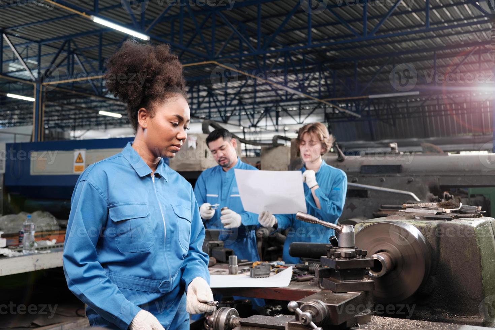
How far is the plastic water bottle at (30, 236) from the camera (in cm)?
266.0
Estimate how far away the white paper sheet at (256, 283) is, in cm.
163.2
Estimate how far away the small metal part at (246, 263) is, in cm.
197.1
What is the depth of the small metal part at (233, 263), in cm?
179.3
